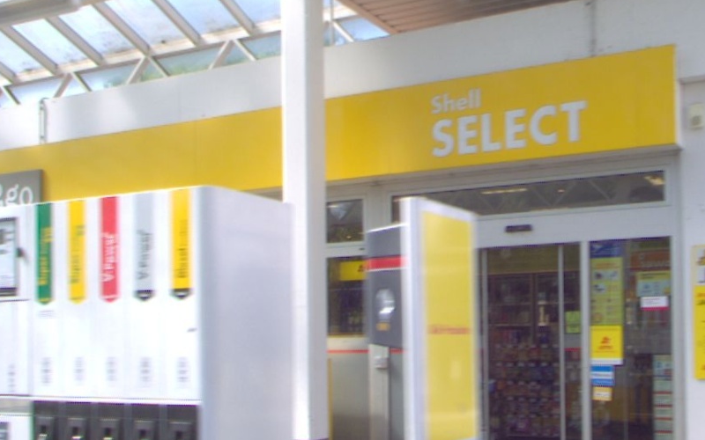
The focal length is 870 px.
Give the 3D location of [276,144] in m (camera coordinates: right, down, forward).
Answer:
(-0.77, -0.73, 9.26)

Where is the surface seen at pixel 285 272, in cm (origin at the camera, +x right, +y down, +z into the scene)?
(-25, 19, 330)

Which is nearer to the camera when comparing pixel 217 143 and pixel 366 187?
pixel 366 187

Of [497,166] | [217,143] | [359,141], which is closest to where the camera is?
[497,166]

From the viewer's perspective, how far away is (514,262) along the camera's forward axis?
40.6 feet

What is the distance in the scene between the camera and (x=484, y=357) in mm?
2837

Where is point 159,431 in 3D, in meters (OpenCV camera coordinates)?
(-0.67, 0.71, 3.01)

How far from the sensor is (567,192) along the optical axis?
927 centimetres

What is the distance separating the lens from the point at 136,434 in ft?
9.79

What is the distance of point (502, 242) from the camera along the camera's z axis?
8147 millimetres

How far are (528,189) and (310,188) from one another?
250 cm

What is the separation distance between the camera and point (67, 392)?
327 centimetres

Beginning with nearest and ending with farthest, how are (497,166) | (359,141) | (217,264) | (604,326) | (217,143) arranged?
(217,264), (604,326), (497,166), (359,141), (217,143)

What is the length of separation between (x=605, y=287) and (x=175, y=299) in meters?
5.39

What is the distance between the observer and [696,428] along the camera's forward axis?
703 cm

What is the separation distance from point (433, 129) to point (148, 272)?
5480 mm

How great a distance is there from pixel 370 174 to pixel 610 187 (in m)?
2.63

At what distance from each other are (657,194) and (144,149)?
567 centimetres

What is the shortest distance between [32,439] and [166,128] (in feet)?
23.0

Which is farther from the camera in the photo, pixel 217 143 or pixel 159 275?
pixel 217 143

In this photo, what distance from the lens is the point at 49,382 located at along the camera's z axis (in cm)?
329

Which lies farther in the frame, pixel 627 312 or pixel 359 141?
pixel 359 141

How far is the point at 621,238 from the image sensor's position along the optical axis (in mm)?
7596
